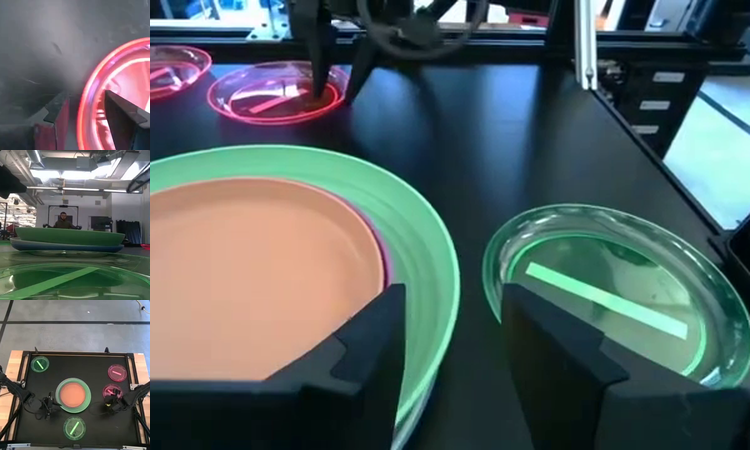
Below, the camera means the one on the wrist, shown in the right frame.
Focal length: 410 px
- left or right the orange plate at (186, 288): Left
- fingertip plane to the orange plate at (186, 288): 0.117 m
